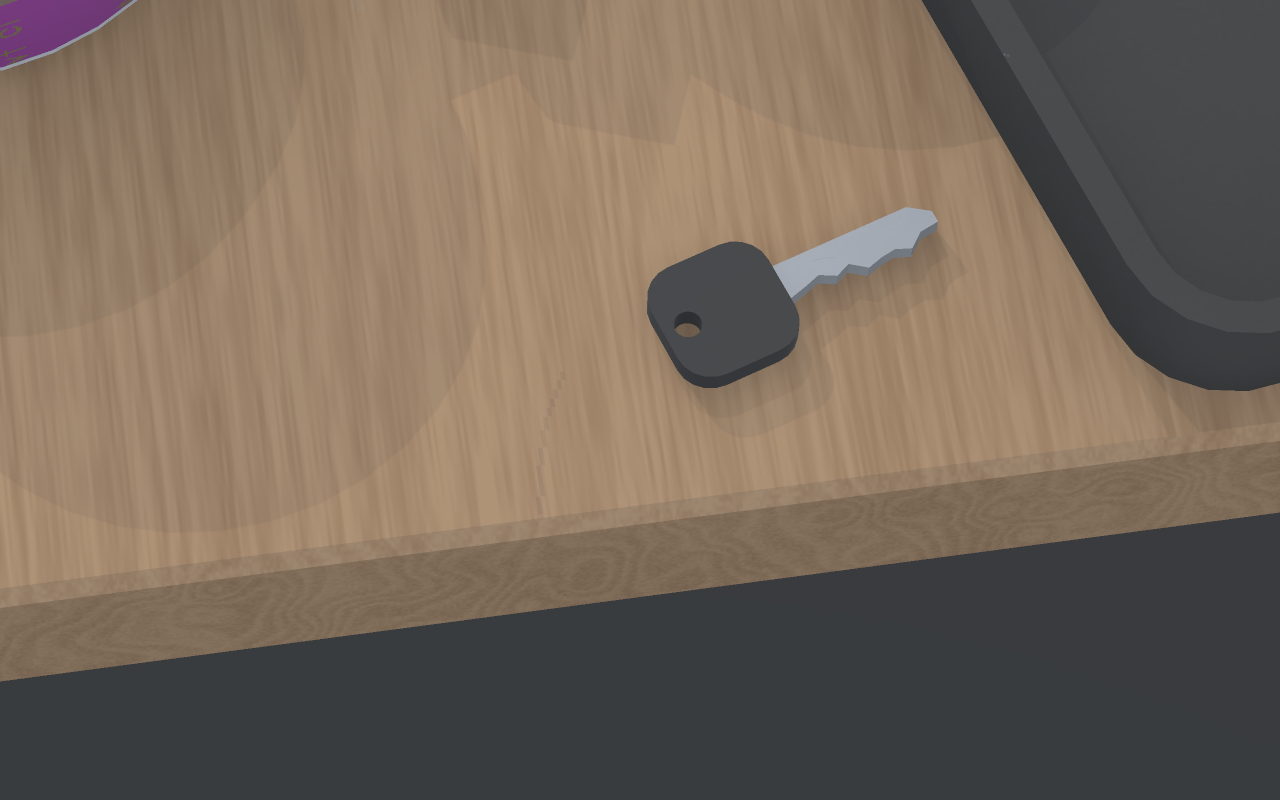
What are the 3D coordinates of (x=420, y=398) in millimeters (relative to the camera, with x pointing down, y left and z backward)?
(0, 31, -552)

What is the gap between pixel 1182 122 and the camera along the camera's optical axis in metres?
0.57

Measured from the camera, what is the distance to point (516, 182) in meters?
0.57

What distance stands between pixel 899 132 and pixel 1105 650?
83.4 centimetres

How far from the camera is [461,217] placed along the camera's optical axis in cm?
56.5

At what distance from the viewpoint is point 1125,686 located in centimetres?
138.2

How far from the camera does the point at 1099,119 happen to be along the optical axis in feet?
1.87

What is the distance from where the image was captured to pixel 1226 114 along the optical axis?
0.57 metres

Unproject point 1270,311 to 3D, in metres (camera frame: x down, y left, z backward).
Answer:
(-0.012, -0.086, -0.540)

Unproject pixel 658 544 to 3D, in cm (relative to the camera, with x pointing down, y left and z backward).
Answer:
(2.0, -0.3, -55.4)

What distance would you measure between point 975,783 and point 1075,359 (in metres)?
0.82

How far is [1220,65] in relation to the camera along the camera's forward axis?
57.4 centimetres

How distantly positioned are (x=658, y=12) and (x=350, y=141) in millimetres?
49

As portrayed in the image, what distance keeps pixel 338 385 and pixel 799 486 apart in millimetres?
66

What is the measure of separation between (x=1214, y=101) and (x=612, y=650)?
82.8cm

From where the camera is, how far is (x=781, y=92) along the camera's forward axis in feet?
1.89

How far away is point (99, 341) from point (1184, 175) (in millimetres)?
156

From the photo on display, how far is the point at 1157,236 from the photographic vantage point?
1.844ft
